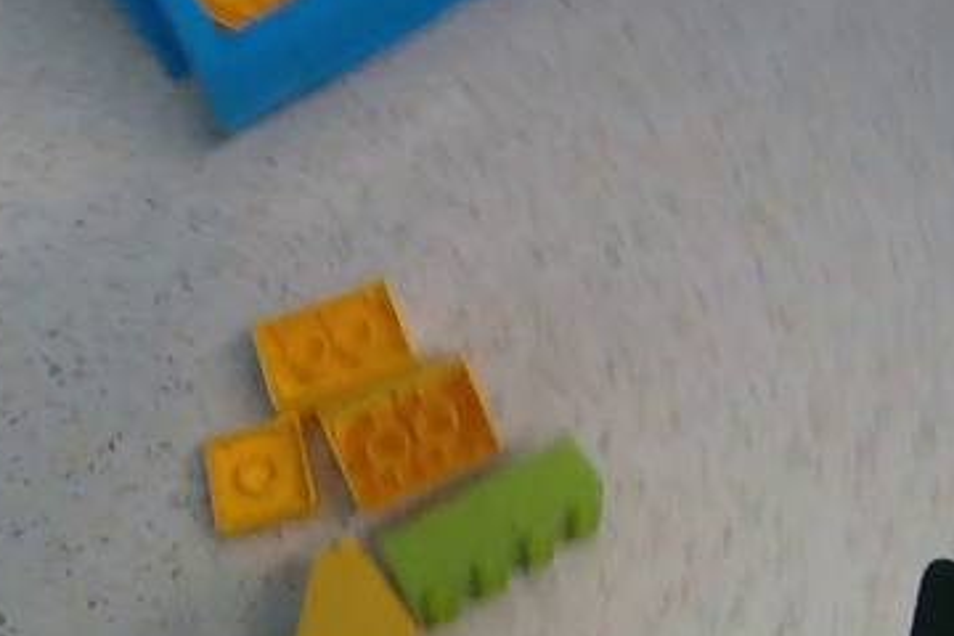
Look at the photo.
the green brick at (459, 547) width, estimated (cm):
2.4
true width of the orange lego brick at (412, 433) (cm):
3.3
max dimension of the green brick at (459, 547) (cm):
6.3
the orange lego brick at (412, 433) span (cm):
4.7
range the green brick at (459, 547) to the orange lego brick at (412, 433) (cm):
4.3
